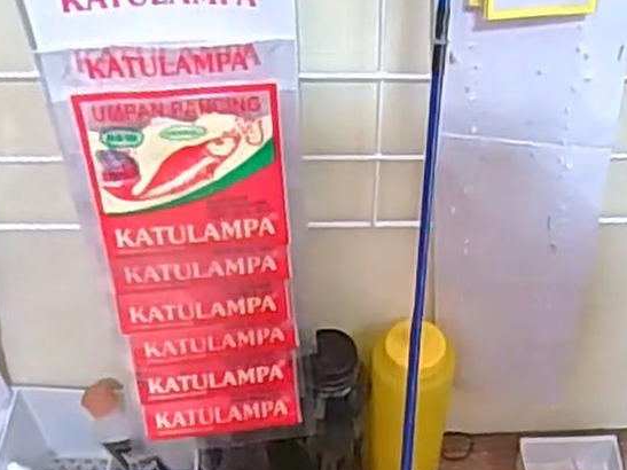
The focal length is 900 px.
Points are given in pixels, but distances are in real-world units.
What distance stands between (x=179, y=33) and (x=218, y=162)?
0.069 metres

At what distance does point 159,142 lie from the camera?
1.548 feet

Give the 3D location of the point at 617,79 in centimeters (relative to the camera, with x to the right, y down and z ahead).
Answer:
(15.6, -8.0, 45.2)

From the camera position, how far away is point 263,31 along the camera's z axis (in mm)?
441

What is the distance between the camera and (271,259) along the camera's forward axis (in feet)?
1.713

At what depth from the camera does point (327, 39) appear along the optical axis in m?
0.479

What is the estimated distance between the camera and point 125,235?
50.0 centimetres

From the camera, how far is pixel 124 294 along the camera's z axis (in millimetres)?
531

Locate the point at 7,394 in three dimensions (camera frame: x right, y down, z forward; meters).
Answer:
(-0.228, 0.121, 0.700)

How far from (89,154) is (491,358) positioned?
0.334 meters

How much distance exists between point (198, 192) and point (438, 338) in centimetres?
22.1

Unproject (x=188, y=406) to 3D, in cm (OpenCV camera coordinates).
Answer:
(-8.0, 11.2, 59.2)

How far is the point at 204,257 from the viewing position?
1.689 ft

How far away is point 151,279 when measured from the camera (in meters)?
0.525

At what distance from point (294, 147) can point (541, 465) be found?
391mm

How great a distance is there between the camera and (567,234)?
53.5 centimetres

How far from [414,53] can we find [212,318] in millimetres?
199
